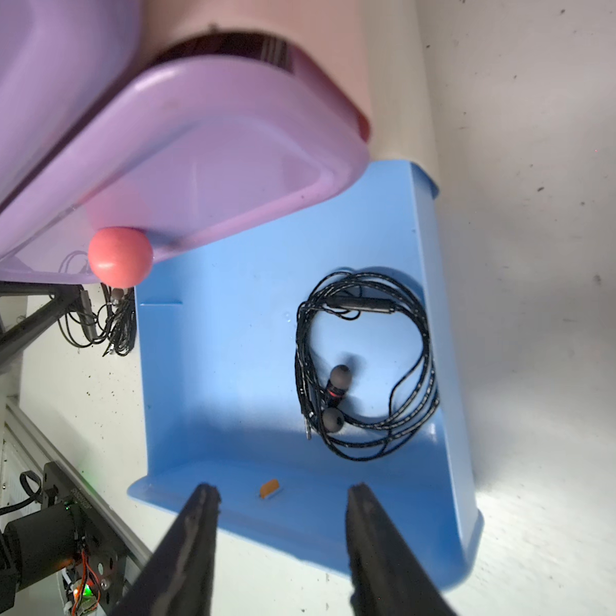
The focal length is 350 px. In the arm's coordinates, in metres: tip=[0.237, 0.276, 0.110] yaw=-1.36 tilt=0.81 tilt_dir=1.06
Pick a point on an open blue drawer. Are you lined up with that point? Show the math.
Open blue drawer: pixel (233, 373)
Where the gripper would land if lowered straight down: (276, 503)
Offset right in the picture ≈ -0.117 m
Offset up in the picture ≈ 0.012 m
Picture right, in the arm's axes = (cos(yaw), sin(yaw)) = (cos(-1.36), sin(-1.36)) = (0.209, -0.978)
Picture up, in the arm's axes = (-sin(yaw), cos(yaw)) = (0.978, 0.209)
Move = offset right × picture right + offset up × picture up = -0.117 × (0.209, -0.978) + 0.012 × (0.978, 0.209) = (-0.013, 0.117) m
New position = tip + move = (0.237, 0.276) + (-0.013, 0.117) = (0.224, 0.393) m
Length of the move = √((-0.013)² + 0.117²) = 0.118 m
Lined up (within 0.02 m)? 0.118 ≥ 0.02, so no
